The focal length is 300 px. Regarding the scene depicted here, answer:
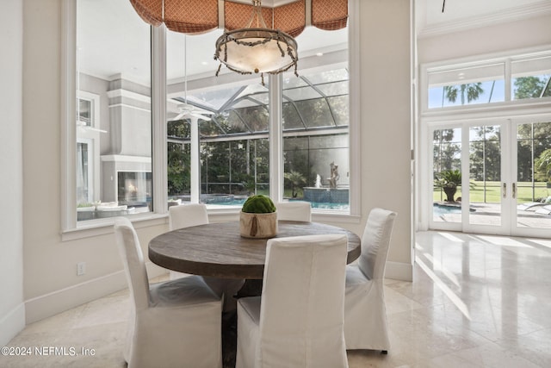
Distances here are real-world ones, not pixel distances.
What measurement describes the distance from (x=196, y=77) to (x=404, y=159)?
9.40ft

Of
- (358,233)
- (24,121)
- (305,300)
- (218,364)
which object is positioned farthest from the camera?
(358,233)

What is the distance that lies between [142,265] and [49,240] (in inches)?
56.3

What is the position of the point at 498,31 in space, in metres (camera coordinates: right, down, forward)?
(4.00, -2.74, 5.46)

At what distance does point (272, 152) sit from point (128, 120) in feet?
5.98

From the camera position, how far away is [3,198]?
6.75 ft

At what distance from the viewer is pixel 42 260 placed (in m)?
2.47

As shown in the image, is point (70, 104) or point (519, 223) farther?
point (519, 223)

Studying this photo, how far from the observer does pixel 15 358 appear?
75.5 inches

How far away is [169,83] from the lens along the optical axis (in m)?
3.86

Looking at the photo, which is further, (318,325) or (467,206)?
(467,206)

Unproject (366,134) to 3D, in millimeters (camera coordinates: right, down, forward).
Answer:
(1059, -572, 3539)

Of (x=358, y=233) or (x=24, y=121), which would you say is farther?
(x=358, y=233)

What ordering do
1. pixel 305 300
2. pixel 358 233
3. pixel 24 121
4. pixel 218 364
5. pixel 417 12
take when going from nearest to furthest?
pixel 305 300 → pixel 218 364 → pixel 24 121 → pixel 358 233 → pixel 417 12

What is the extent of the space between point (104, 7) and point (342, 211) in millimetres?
3437

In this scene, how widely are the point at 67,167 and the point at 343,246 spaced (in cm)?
247

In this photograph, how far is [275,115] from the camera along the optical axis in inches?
166

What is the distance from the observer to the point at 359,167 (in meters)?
3.58

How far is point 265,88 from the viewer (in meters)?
4.24

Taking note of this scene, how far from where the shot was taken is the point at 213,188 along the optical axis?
427cm

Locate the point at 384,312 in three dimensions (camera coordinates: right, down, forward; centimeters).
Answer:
(70, 83, 195)

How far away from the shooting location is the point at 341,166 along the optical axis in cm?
397

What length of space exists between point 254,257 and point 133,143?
252 centimetres
